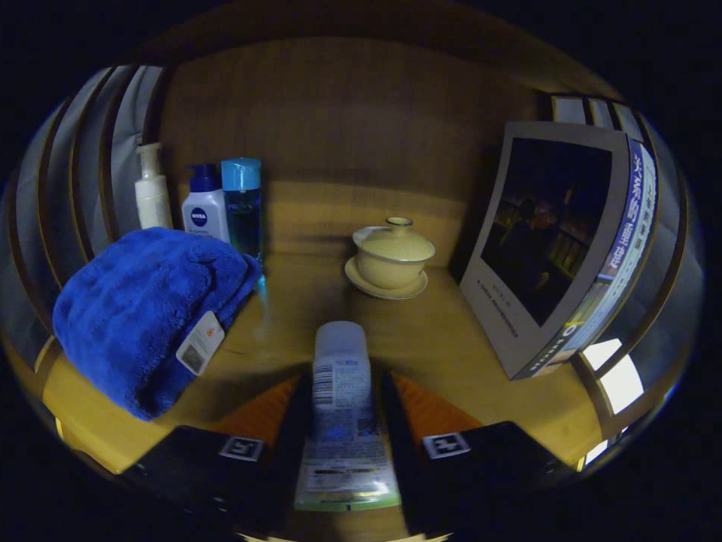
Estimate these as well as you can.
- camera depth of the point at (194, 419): 13.7 centimetres
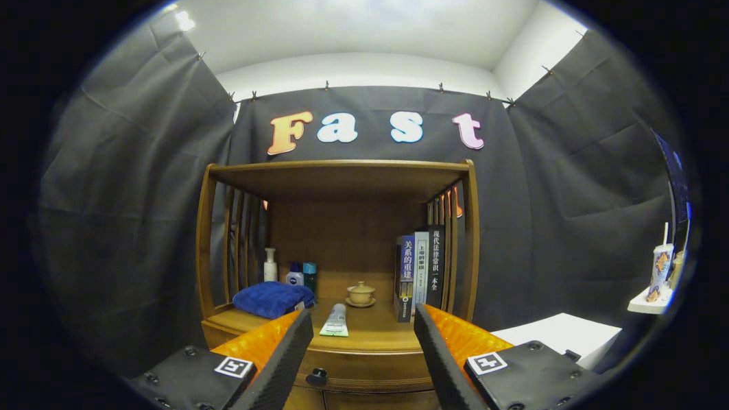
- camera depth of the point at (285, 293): 55.6 centimetres
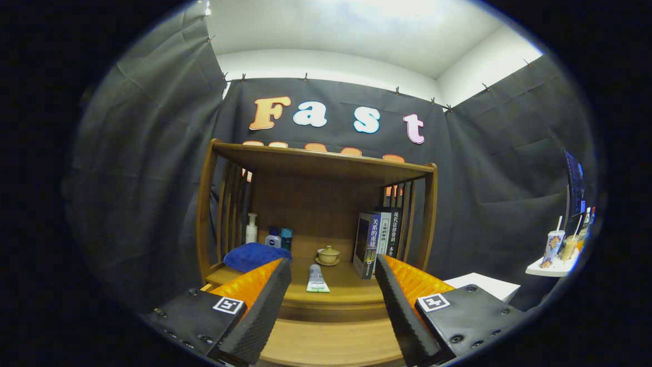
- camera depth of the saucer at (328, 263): 66.4 centimetres
